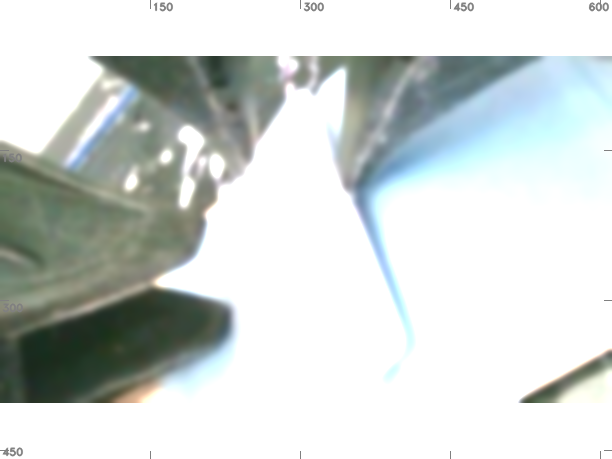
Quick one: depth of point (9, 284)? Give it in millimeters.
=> 135
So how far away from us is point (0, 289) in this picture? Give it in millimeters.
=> 134
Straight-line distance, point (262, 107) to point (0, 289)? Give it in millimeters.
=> 113
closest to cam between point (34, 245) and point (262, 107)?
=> point (34, 245)
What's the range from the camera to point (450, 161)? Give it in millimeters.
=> 136
